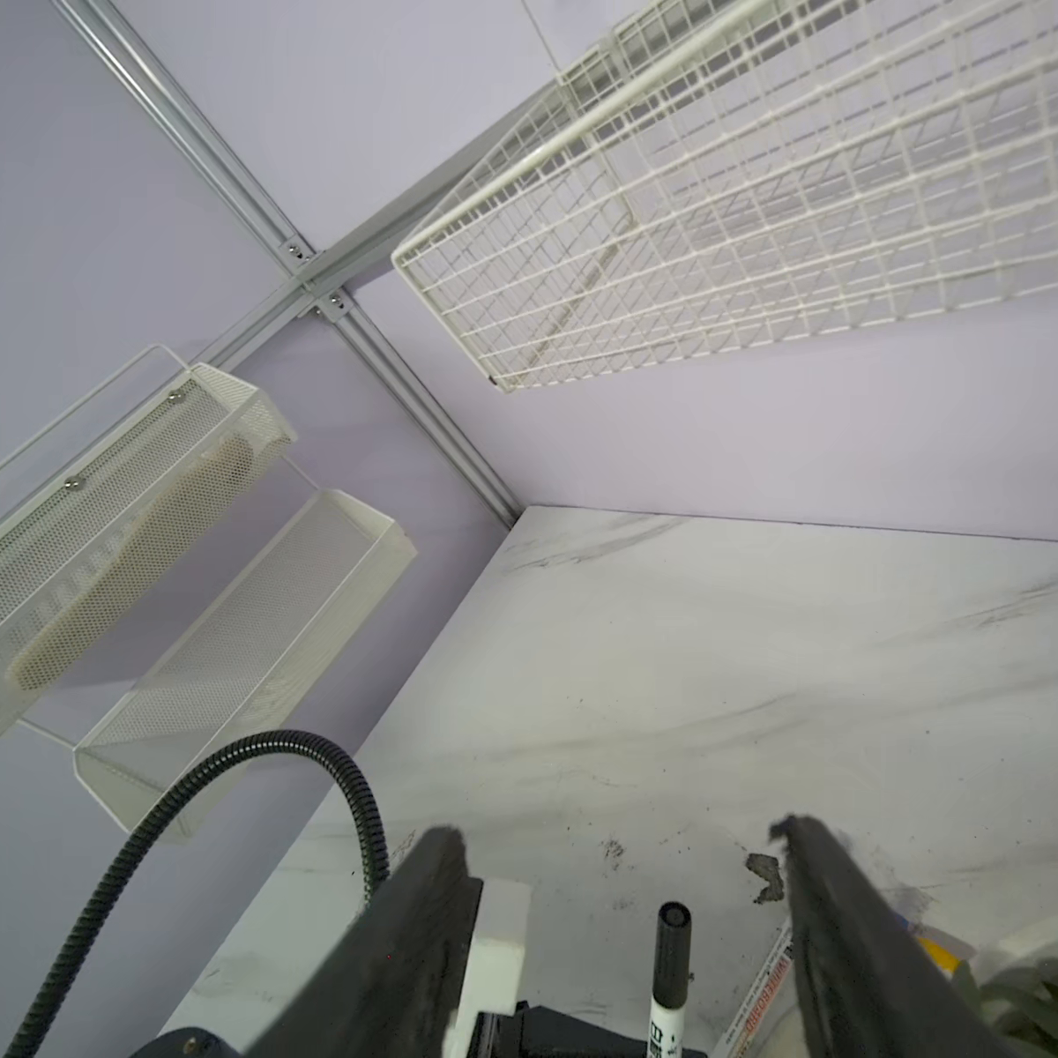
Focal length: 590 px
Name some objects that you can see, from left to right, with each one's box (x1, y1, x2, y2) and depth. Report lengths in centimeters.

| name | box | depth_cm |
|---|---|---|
| white wire basket | [74, 490, 415, 838] | 62.5 |
| black and white marker | [646, 902, 691, 1058] | 22.6 |

